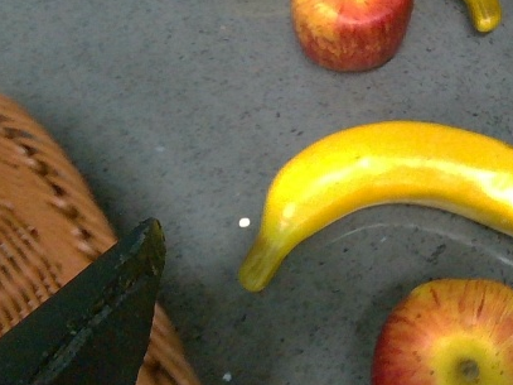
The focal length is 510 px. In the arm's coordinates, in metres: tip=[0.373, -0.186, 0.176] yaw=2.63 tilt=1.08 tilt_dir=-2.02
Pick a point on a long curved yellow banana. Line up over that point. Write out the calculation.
Long curved yellow banana: at (448, 177)
Where the gripper would land: (369, 341)
Gap right in the image ~ 0.037 m
Gap up in the image ~ 0.062 m
Image right, in the arm's axes = (cos(yaw), sin(yaw)) = (cos(2.63), sin(2.63)) = (-0.872, 0.490)
Image up, in the arm's axes = (-sin(yaw), cos(yaw)) = (-0.490, -0.872)
Move = gap right * image right + gap up * image up = 0.037 * (-0.872, 0.490) + 0.062 * (-0.490, -0.872) = (-0.063, -0.036) m
Goal = tip + move = (0.373, -0.186) + (-0.063, -0.036) = (0.310, -0.222) m
Distance to move = sqrt((-0.063)**2 + (-0.036)**2) = 0.073 m
Lined up before the move (within 0.02 m)? 0.073 >= 0.02, so no
